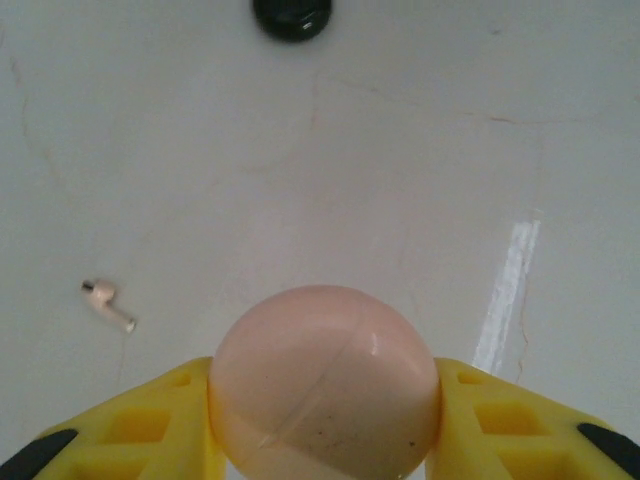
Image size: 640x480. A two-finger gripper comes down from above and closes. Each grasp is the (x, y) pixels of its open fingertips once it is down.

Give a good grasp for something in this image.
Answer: [[65, 262], [136, 326]]

